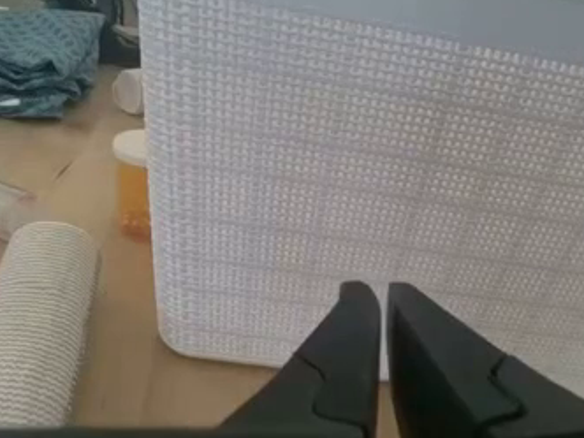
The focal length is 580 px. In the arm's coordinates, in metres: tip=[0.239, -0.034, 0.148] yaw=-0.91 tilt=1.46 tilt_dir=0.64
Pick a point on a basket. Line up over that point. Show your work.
Basket: pixel (509, 189)
Spot straight below the gripper: below the image
Error right in the image ≈ 0.065 m
Error up in the image ≈ 0.123 m
Image right, in the arm's axes = (cos(yaw), sin(yaw)) = (cos(-0.91), sin(-0.91)) = (0.614, -0.790)
Image up, in the arm's axes = (-sin(yaw), cos(yaw)) = (0.790, 0.614)
Move = error right · image right + error up · image up = 0.065 · (0.614, -0.790) + 0.123 · (0.790, 0.614) = (0.137, 0.024) m
New position = tip + move = (0.239, -0.034) + (0.137, 0.024) = (0.376, -0.010) m
Length of the move = √(0.137² + 0.024²) = 0.139 m
Lined up before moving (within 0.02 m)? 0.139 ≥ 0.02, so no
